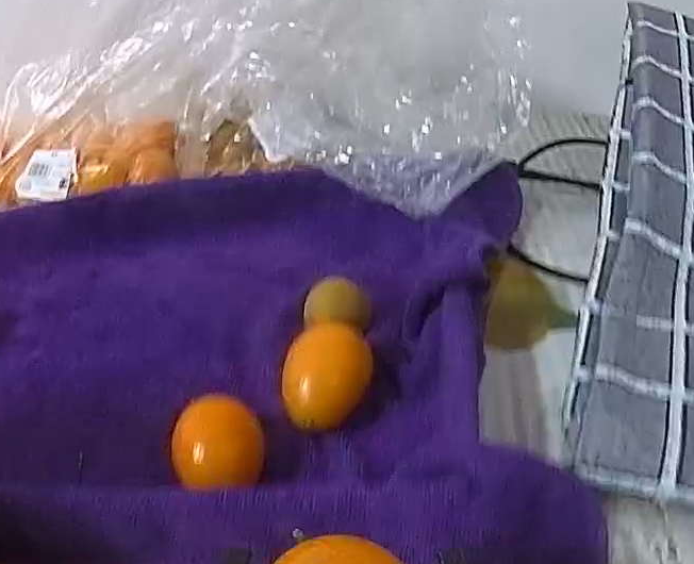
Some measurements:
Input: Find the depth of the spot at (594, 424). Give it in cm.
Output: About 20.0 centimetres
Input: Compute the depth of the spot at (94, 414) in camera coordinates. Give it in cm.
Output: About 25.4 centimetres
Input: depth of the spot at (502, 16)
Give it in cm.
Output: About 28.7 centimetres
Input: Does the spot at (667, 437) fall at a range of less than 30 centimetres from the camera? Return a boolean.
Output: True
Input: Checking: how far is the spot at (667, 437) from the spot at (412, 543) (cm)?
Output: About 9.3 centimetres
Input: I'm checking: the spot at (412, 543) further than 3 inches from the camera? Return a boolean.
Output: True
